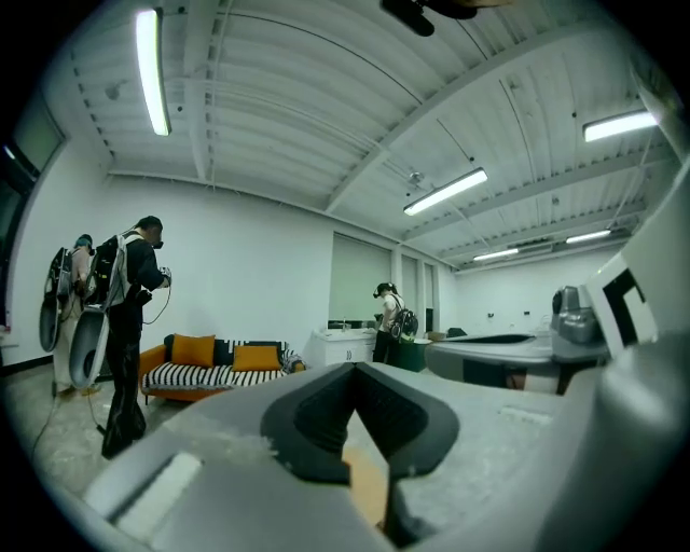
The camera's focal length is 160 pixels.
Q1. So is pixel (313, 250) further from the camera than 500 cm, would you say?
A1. no

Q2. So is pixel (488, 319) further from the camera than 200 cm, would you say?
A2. yes

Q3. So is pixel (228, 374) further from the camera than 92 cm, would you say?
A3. yes

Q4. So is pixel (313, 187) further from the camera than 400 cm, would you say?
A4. no

